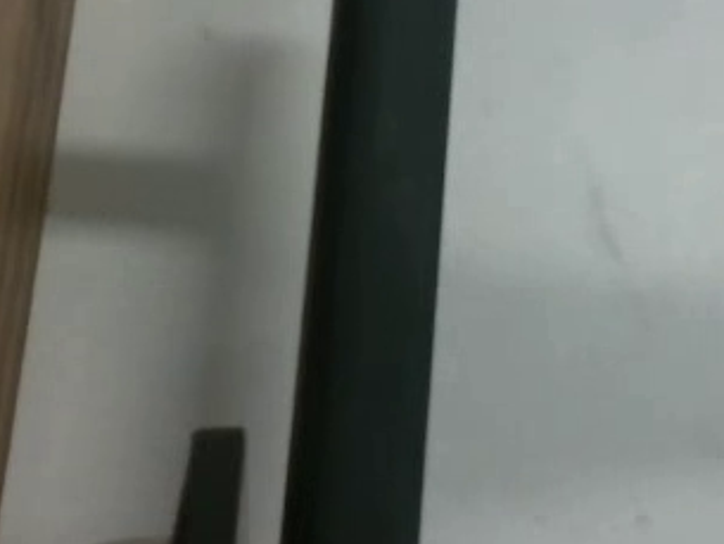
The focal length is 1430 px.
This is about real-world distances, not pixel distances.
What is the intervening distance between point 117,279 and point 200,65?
0.135ft

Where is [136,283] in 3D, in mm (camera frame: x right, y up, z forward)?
(-38, -2, 242)

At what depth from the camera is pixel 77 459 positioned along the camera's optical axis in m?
0.235

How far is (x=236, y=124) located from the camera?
250 mm

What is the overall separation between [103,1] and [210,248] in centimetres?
4.9

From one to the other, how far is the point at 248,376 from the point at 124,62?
6.0 centimetres

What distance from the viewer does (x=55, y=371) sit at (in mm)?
238

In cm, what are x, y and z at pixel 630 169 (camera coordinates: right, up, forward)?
(4.7, 1.8, 25.3)

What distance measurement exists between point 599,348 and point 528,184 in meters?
0.031

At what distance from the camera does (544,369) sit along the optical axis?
0.800 ft

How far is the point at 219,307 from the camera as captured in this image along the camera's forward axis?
0.795ft

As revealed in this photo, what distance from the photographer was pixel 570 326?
0.806 feet

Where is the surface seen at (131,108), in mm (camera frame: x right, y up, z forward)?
(-40, 29, 249)

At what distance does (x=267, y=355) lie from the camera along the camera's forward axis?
0.241 m

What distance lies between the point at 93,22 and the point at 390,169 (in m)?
0.115

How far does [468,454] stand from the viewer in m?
0.240

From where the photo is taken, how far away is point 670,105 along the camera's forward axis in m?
0.256
